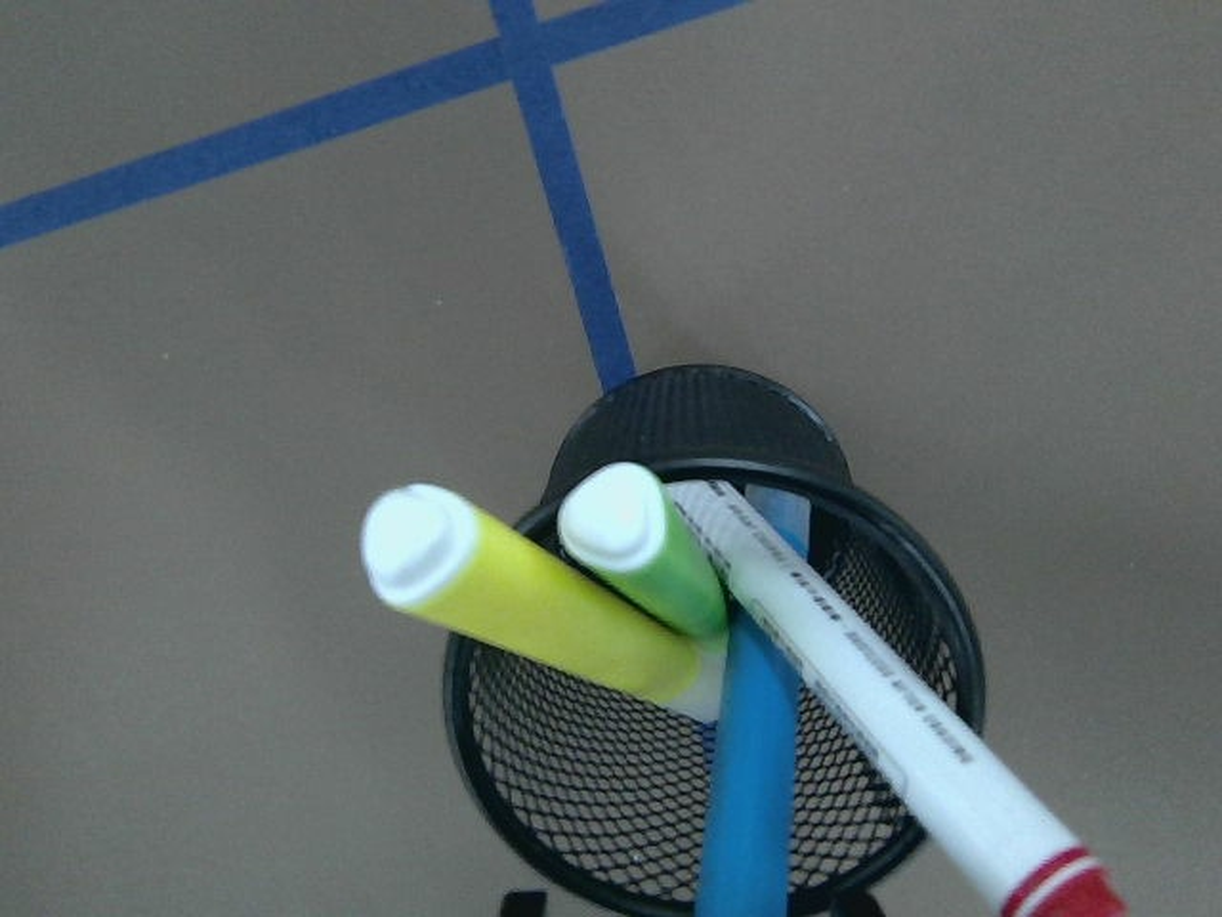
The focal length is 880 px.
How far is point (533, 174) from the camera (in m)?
0.22
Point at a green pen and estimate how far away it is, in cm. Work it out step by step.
Location: (621, 526)
Edge pixels: (622, 594), (680, 516)
Apparent size = √((680 - 622)² + (594 - 516)²) = 97 px
Actual size ≈ 1.4 cm
Depth = focal length · actual size / apparent size = 880 · 1.4 / 97 = 12.7 cm
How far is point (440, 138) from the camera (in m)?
0.22
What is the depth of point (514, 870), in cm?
27.6
